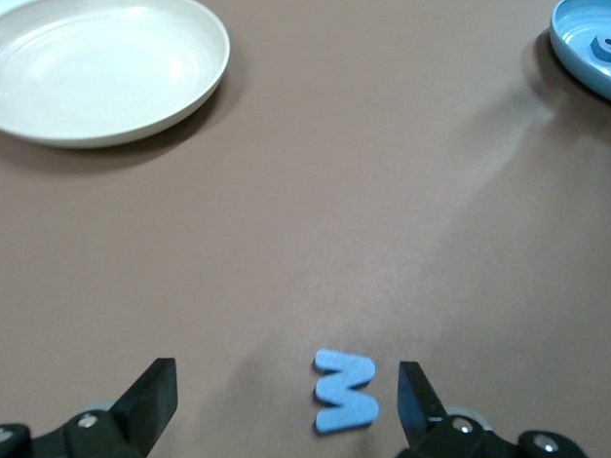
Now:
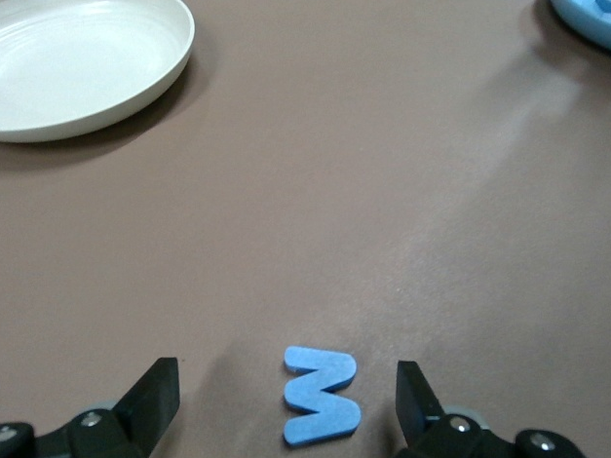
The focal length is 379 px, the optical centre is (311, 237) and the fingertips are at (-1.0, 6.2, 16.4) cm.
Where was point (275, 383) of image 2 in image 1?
[305, 381]
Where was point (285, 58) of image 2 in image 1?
[309, 79]
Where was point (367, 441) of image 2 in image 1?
[382, 432]
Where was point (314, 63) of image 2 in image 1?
[336, 86]
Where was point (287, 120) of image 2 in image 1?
[312, 140]
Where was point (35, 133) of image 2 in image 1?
[83, 142]
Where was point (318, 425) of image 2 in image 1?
[343, 416]
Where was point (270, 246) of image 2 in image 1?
[297, 258]
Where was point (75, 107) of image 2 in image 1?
[117, 116]
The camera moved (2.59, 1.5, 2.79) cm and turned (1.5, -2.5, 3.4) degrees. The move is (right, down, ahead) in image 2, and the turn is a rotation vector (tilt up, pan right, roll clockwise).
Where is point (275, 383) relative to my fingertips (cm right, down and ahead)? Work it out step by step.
Match in image 1: (305, 381)
Lens distortion: small
With the camera's turn undone = (305, 381) rotated by (-1.5, 2.5, -3.4) degrees = (331, 392)
Shift in x = 331 - 275 = 56 px
Pixels from centre = 331 - 311 = 20 px
Depth = (focal length * move right - pixels from centre * move ahead) / shift = (379 * 2.59 - 20 * 2.79) / 56 = (981.61 - 55.8) / 56 = 925.81 / 56 = 16.5 cm
Right of the camera = (x - centre x) * depth / focal length = (275 - 311) * 16.5 / 379 = -1.6 cm
Down from the camera = (y - centre y) * depth / focal length = (383 - 237) * 16.5 / 379 = 6.4 cm
Offset = (right, down, depth) - fingertips = (-1.6, 6.4, 16.5) - (-1.0, 6.2, 16.4) = (-0.6, 0.2, 0.1) cm
Is that point where the fingertips would close? yes
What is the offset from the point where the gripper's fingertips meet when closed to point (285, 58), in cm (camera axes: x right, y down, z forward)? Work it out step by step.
Match in image 1: (309, 79)
Lens distortion: small
With the camera's turn undone = (309, 79) rotated by (-1.5, 2.5, -3.4) degrees = (316, 90)
Shift in y = 90 - 58 = 32 px
Pixels from centre = 90 - 237 = -147 px
Depth = (focal length * move down - pixels from centre * move ahead) / shift = (379 * 1.5 - (-147) * 2.79) / 32 = (568.5 - (-410.13)) / 32 = 978.63 / 32 = 30.6 cm
Right of the camera = (x - centre x) * depth / focal length = (285 - 311) * 30.6 / 379 = -2.1 cm
Down from the camera = (y - centre y) * depth / focal length = (58 - 237) * 30.6 / 379 = -14.5 cm
Offset = (right, down, depth) - fingertips = (-2.1, -14.5, 30.6) - (-1.0, 6.2, 16.4) = (-1.1, -20.7, 14.2) cm
Is that point where the fingertips would close? no
